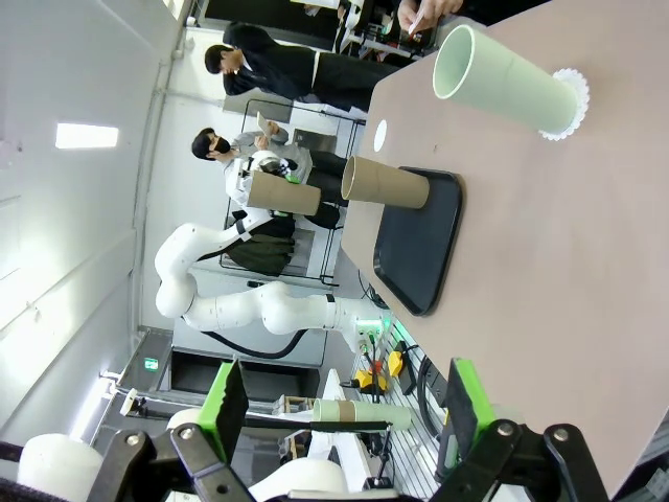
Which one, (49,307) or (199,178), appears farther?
(199,178)

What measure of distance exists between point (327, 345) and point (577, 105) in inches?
184.58

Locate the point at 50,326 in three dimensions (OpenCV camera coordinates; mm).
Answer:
(-2133, 474, 2228)

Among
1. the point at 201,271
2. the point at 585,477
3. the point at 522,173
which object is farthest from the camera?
the point at 201,271

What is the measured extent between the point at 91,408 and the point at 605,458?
405.4 cm

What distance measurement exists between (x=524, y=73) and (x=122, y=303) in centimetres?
463.7

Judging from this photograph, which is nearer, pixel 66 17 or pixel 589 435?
pixel 589 435

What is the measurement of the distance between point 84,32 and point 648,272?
3.178 m

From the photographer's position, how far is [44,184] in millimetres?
1998

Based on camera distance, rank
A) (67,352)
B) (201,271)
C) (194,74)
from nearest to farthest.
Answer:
(67,352), (194,74), (201,271)

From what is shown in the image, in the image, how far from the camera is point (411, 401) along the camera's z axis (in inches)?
37.49

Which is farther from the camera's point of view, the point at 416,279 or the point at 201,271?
the point at 201,271

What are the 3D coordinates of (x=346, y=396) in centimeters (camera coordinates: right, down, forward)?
(3.5, 49.9, 135.9)

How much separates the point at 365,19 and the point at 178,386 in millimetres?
5072

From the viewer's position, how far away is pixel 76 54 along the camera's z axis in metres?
1.954

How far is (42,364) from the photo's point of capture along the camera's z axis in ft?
6.843

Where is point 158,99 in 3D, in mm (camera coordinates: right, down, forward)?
(-2070, -1890, 3781)

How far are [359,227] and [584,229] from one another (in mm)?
845

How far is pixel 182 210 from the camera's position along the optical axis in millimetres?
4326

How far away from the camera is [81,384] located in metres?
2.903

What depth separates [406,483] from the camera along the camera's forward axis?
2.864 ft

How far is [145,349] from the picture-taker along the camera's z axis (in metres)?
4.485

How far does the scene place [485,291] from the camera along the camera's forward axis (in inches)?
19.97
